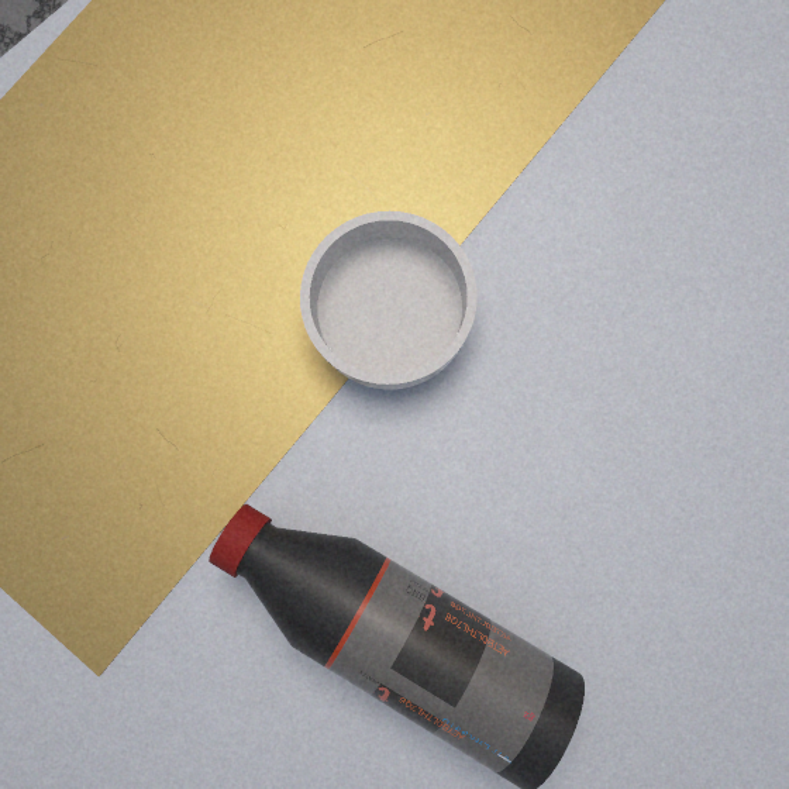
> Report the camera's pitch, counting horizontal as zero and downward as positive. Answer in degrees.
~83°
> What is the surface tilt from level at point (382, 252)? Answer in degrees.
~0°
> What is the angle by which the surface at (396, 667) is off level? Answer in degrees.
~13°
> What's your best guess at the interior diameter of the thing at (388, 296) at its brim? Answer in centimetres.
~7.2 centimetres
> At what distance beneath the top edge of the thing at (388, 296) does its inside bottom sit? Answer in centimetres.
~2.2 centimetres
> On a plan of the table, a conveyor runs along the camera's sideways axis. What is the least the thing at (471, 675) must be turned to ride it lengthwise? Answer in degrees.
~30°
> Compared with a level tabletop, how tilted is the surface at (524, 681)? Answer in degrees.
~35°
